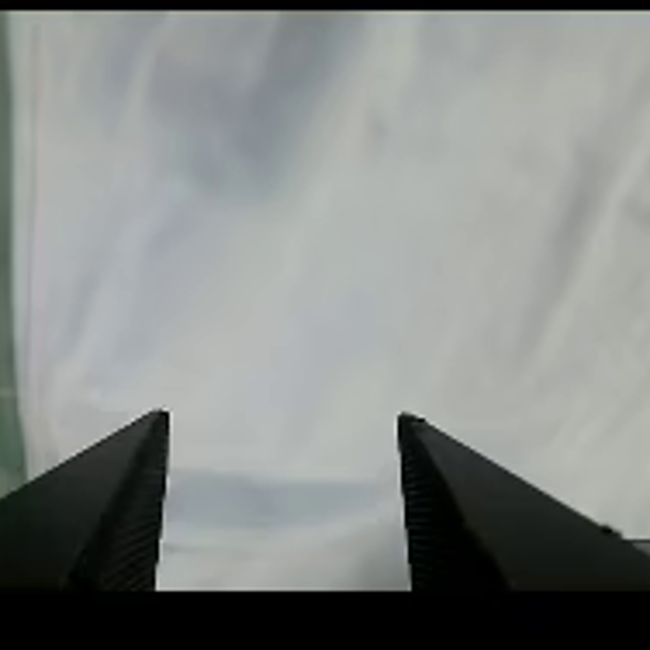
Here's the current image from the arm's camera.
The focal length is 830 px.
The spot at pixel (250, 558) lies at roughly 32.5 cm from the camera.
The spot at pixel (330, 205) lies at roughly 25.1 cm from the camera.
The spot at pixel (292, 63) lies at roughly 21.9 cm from the camera.
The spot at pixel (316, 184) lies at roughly 24.4 cm from the camera.
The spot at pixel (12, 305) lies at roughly 21.2 cm from the camera.
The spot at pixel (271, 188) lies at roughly 23.6 cm from the camera.
